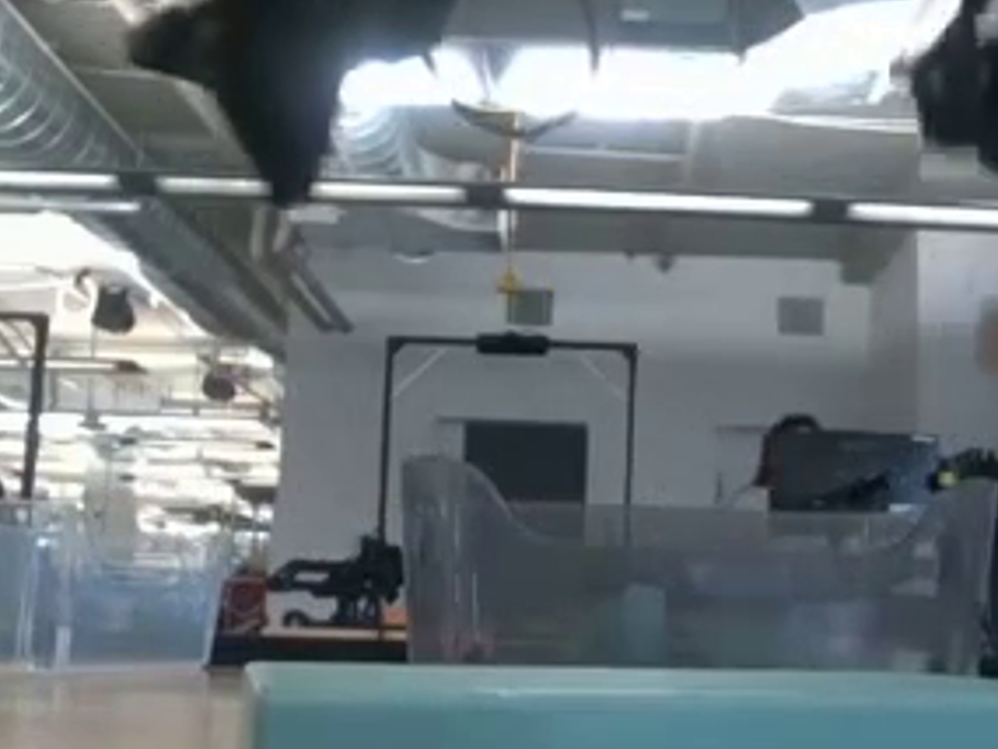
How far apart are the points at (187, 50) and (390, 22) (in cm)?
9.6
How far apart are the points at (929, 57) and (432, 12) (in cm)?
23.3
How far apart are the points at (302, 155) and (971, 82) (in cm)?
27.3
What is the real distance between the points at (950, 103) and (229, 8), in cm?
30.7
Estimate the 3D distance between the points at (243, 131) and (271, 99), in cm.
2.7
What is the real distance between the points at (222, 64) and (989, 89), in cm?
31.4
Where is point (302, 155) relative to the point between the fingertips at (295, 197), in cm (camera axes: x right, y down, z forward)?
0.6, -1.5, -1.3
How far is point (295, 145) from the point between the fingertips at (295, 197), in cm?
2.4
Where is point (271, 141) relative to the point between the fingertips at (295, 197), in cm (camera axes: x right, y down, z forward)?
-1.1, -2.5, 0.0
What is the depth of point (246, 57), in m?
0.50
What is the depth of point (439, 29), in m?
0.53
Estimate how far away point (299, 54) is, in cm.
48.0
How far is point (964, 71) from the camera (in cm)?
43.1
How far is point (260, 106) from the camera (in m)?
0.50
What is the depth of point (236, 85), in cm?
49.1
